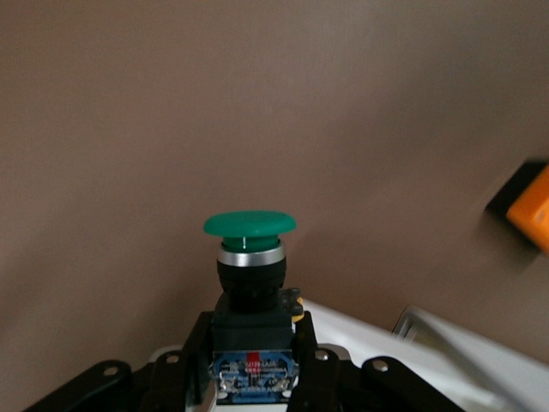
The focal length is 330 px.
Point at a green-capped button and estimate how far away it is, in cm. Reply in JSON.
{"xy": [246, 231], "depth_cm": 12.7}
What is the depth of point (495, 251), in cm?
37.1
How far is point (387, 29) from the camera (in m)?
0.33
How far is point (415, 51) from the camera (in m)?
0.33
